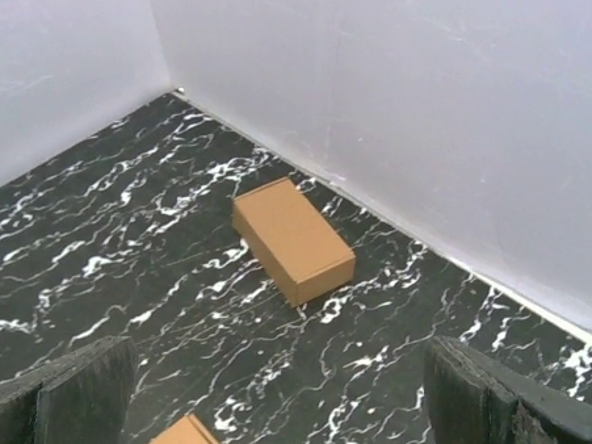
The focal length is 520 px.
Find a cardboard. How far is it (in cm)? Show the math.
Position in the image: (301, 252)
Opposite edges: (261, 263), (322, 217)
Size in pixels = √((322 - 261)² + (263 - 217)²) = 76 px
Actual size ≈ 10.6 cm
Depth = focal length · actual size / size in pixels = 520 · 10.6 / 76 = 72.5 cm
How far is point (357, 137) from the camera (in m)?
0.763
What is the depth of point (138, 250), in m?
0.760
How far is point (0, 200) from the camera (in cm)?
82.5
